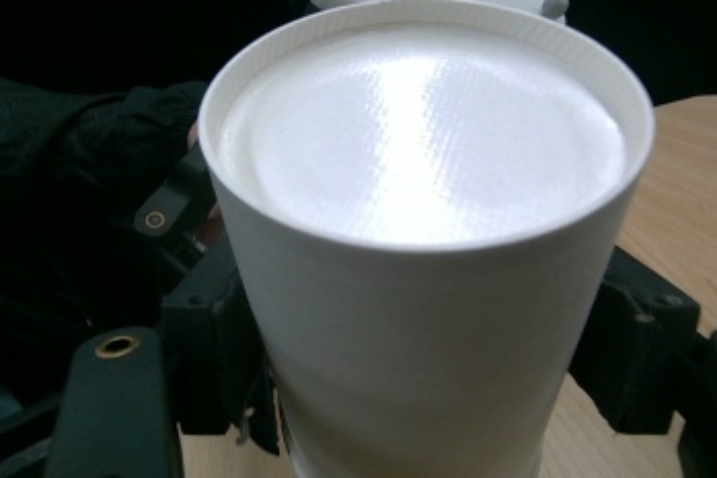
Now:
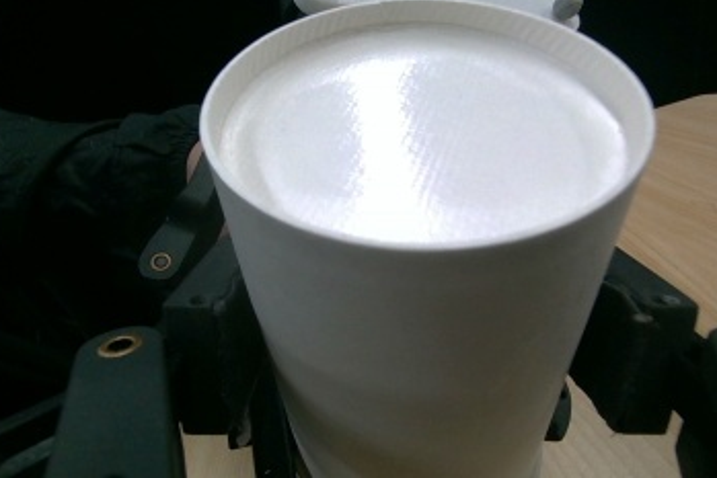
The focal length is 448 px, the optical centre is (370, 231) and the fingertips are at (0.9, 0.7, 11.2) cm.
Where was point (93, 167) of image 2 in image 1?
[97, 138]
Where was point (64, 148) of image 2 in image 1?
[69, 119]
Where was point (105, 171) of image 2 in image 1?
[109, 142]
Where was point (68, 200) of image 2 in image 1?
[72, 169]
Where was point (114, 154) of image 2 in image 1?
[118, 125]
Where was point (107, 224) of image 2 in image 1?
[109, 198]
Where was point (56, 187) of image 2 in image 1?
[61, 156]
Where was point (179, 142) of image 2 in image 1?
[182, 115]
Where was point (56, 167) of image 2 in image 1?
[61, 137]
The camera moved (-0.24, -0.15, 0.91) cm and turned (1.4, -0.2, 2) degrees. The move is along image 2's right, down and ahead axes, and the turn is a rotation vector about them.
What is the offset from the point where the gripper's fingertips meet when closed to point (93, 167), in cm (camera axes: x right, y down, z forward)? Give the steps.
Same point in image 1: (97, 138)
Lens distortion: small
With the camera's turn undone = (97, 138) rotated by (-1.4, 0.2, -2) degrees = (97, 159)
Disparity in y = 159 - 167 = -8 px, too small to triangulate
Depth ≈ 27.2 cm
Right of the camera ≈ -17.0 cm
Down from the camera ≈ -3.9 cm
Offset = (right, down, depth) - fingertips = (-17.0, -3.9, 27.2) - (0.9, 0.7, 11.2) = (-17.9, -4.6, 16.0) cm
Between the fingers? no
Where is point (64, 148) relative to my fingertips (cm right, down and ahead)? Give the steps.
Same point in image 1: (69, 119)
Lens distortion: small
With the camera's turn undone = (69, 119) rotated by (-1.4, 0.2, -2) degrees = (69, 141)
Disparity in y = 141 - 148 = -7 px, too small to triangulate
Depth ≈ 27.6 cm
Right of the camera ≈ -19.1 cm
Down from the camera ≈ -5.2 cm
Offset = (right, down, depth) - fingertips = (-19.1, -5.2, 27.6) - (0.9, 0.7, 11.2) = (-20.0, -5.9, 16.4) cm
Between the fingers? no
